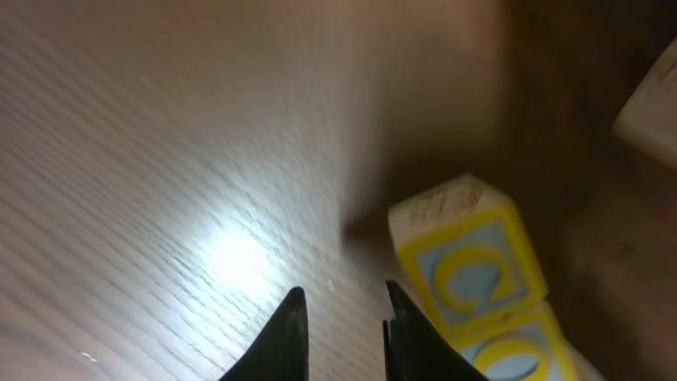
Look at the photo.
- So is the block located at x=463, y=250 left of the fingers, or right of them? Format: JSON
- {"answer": "right"}
